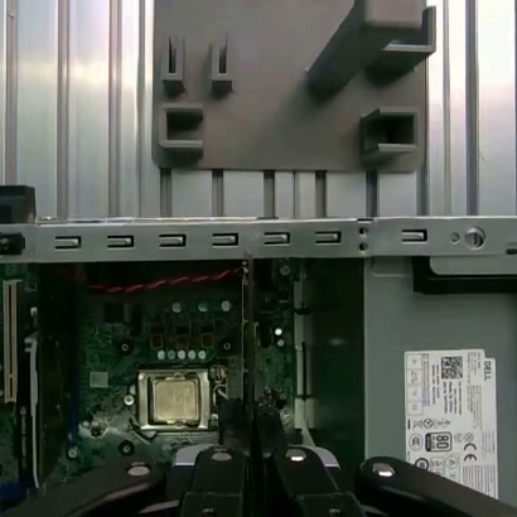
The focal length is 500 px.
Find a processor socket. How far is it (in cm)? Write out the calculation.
Position in the image: (174, 402)
Opposite edges: (138, 399), (209, 399)
Size in the image = 209 - 138 = 71 px
Actual size ≈ 5.2 cm
Distance = focal length × actual size / size in the image = 500 × 5.2 / 71 = 36.6 cm
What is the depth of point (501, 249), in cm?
21.6
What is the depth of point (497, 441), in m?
0.228
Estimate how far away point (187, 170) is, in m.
0.380
